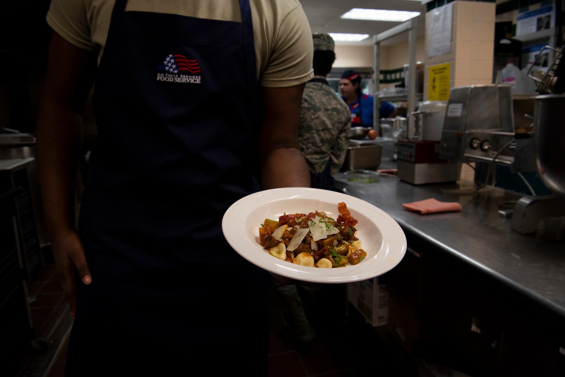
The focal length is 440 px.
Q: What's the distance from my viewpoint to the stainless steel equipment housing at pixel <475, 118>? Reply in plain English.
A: 6.5 ft, roughly.
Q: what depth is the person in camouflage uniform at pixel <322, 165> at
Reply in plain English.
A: Around 8.3 ft.
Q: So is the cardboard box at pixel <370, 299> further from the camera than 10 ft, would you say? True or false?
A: false
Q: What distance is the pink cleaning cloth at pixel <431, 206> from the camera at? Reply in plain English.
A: It's 5.8 ft away.
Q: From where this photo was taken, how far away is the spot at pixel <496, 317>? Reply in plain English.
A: The spot at pixel <496, 317> sits about 4.3 ft away.
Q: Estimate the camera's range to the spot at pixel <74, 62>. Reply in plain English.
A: Somewhere near 3.7 ft.
